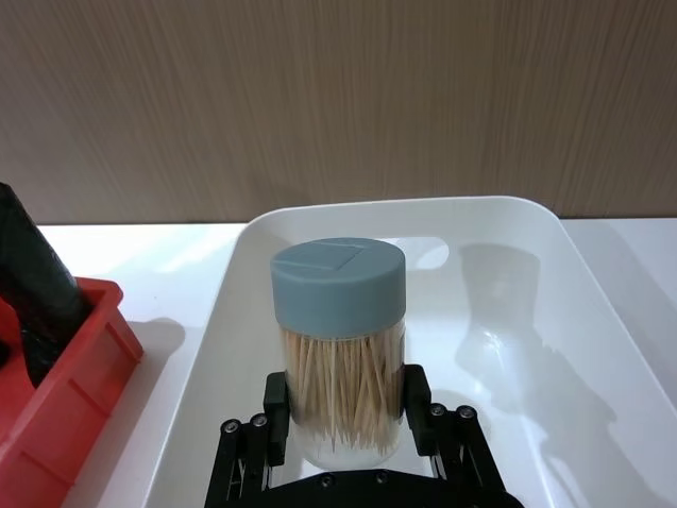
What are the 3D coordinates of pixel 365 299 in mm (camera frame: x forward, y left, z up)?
(127, -8, -14)

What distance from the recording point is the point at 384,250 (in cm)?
14.5

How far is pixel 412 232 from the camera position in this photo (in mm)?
284

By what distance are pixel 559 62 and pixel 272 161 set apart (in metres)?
0.264

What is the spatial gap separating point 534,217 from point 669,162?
0.216 meters

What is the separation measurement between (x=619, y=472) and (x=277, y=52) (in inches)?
14.02

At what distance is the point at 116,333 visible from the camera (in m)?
0.310

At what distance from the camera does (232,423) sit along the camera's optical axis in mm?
139

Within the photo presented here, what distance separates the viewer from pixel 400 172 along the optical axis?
412 mm

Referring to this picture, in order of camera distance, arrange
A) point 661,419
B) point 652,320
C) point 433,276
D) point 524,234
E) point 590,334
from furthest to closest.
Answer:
point 652,320 > point 433,276 > point 524,234 > point 590,334 > point 661,419

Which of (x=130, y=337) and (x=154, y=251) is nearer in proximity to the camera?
(x=130, y=337)

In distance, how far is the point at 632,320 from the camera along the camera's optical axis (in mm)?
330

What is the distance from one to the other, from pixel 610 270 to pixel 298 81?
1.054 feet

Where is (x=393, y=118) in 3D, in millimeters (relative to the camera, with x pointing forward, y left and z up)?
(375, -50, 122)

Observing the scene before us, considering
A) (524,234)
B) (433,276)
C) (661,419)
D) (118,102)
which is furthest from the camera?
(118,102)

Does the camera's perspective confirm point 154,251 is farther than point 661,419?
Yes

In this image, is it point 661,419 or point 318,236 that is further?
point 318,236

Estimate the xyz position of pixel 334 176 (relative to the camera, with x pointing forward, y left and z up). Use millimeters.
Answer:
(424, 4, 78)

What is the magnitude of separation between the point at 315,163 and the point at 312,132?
0.033 meters

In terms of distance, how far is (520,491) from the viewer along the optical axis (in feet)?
0.795

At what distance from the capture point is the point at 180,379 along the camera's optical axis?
0.328 m

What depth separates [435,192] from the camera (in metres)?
0.423

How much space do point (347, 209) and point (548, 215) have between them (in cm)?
12.3
